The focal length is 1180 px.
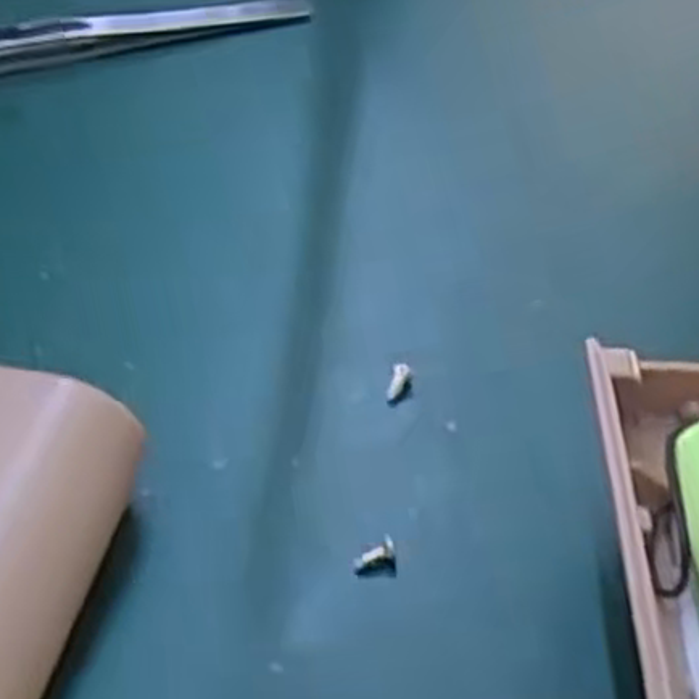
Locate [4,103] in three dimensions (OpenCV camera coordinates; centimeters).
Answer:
(-7.9, -5.6, 26.6)

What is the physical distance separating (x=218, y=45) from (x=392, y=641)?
0.174 m

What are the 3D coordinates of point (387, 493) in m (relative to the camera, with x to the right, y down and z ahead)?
(0.006, 0.021, 0.176)

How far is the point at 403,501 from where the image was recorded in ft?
0.574

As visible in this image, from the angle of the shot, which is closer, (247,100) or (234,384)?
(234,384)

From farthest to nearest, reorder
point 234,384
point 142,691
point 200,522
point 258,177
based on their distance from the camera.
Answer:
point 258,177
point 234,384
point 200,522
point 142,691

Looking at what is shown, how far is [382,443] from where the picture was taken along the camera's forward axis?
185 mm

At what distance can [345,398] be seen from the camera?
0.631 feet

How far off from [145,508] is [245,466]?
0.017 meters

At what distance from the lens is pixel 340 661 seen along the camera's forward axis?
0.501ft

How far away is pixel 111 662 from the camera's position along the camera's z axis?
0.152 meters

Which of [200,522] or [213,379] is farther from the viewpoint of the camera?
[213,379]

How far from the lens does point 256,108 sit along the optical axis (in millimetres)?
261

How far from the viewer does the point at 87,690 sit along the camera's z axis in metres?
0.149

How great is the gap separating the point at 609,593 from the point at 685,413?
0.027 metres

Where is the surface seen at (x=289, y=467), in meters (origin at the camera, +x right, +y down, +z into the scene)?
(-0.009, 0.018, 0.180)

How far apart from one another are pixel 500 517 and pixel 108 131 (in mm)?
131

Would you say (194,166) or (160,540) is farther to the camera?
(194,166)

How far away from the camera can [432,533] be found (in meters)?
0.170

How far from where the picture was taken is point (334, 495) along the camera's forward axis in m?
0.175

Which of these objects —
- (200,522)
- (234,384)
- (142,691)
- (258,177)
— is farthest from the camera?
(258,177)
